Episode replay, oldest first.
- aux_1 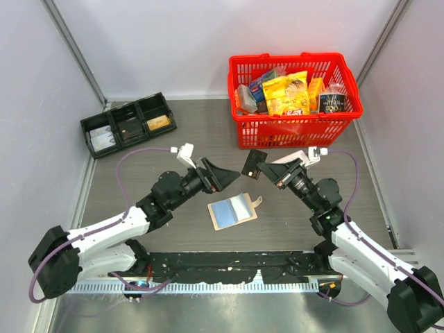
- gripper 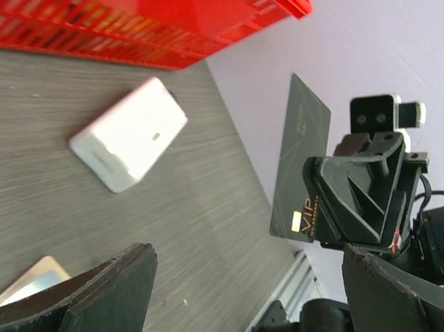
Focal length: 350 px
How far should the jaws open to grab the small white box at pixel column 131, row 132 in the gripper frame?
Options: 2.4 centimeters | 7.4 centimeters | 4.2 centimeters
7.4 centimeters
